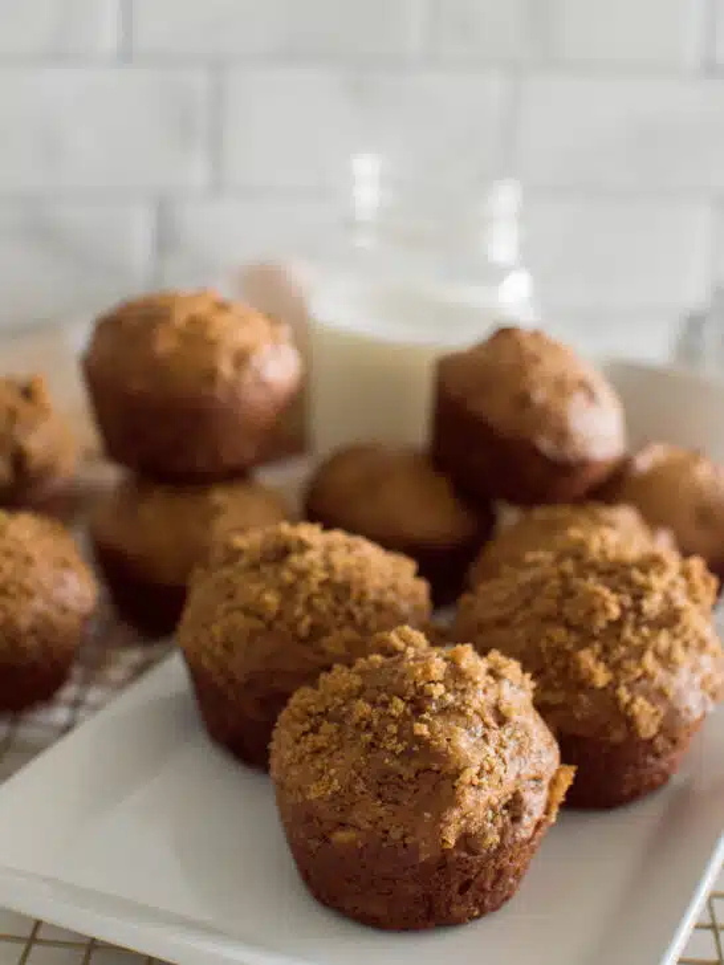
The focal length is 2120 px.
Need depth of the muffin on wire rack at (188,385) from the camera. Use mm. 692
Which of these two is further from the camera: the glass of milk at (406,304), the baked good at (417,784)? glass of milk
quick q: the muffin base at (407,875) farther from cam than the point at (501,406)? Nope.
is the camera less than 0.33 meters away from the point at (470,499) Nope.
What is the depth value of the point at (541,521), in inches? 27.2
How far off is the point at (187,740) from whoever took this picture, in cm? 62.4
